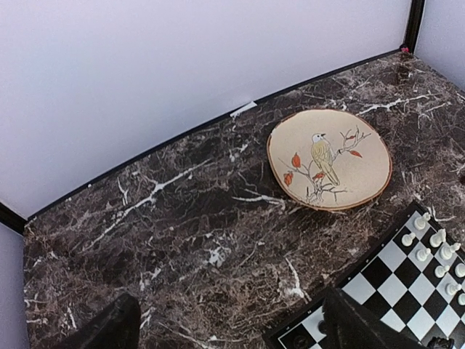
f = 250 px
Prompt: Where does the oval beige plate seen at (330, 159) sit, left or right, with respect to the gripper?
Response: right

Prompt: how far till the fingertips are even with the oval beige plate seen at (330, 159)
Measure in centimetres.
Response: around 28.5 cm

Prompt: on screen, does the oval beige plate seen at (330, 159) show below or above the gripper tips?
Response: above

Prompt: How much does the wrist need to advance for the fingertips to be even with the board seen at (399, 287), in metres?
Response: around 0.097 m

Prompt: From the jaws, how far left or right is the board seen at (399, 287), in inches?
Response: right 8.3 in

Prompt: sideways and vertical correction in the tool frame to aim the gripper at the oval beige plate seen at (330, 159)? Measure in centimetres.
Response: right 15.8 cm and down 3.9 cm

